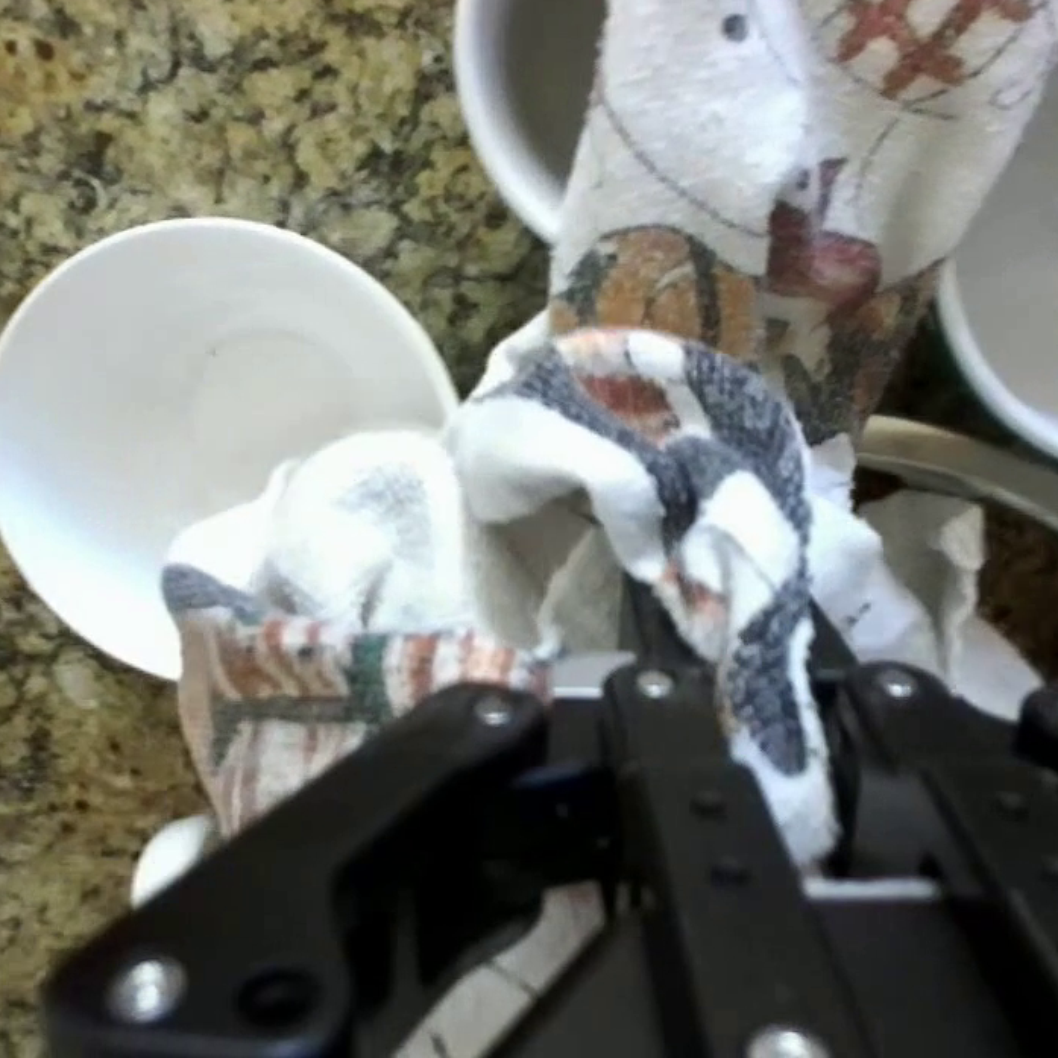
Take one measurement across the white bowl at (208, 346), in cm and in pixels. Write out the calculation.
Real size ≈ 12.0 cm
Edges: (18, 565), (341, 258)
Size in the image = sqrt((341 - 18)^2 + (565 - 258)^2) = 446 px
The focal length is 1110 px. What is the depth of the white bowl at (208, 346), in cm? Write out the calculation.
Depth = focal length * real size / size in the image = 1110 * 12.0 / 446 = 29.9 cm
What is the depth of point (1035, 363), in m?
0.289
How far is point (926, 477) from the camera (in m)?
0.289
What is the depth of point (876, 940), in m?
0.090
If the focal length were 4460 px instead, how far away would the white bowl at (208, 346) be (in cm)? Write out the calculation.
Depth = focal length * real size / size in the image = 4460 * 12.0 / 446 = 120.0 cm
